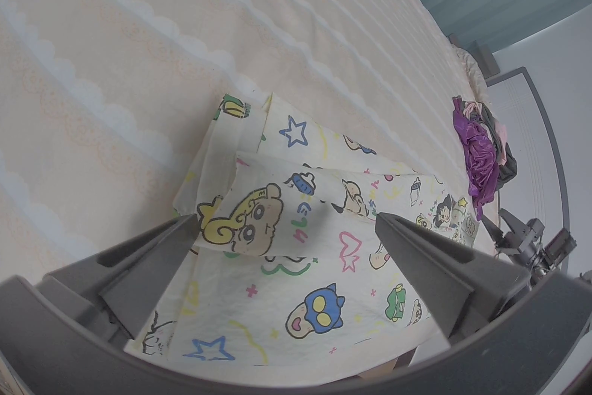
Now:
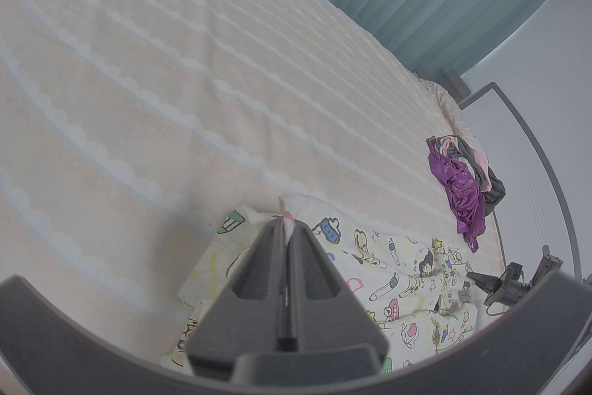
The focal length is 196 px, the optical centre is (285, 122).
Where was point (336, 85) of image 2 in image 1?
[376, 15]
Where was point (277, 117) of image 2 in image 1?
[322, 19]
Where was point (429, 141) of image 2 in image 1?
[455, 99]
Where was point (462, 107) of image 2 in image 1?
[488, 84]
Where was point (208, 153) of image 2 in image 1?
[256, 28]
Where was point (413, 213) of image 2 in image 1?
[436, 153]
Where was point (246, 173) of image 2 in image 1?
[293, 54]
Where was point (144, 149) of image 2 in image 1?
[192, 12]
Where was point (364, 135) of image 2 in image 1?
[399, 65]
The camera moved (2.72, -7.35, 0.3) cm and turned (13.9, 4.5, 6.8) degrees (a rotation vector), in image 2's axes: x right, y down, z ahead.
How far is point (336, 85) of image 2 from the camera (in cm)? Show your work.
Same point in image 1: (376, 15)
Lens distortion: too large to triangulate
Depth ≈ 42.4 cm
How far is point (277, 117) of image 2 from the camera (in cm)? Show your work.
Same point in image 1: (322, 19)
Lens distortion: too large to triangulate
Depth ≈ 27.2 cm
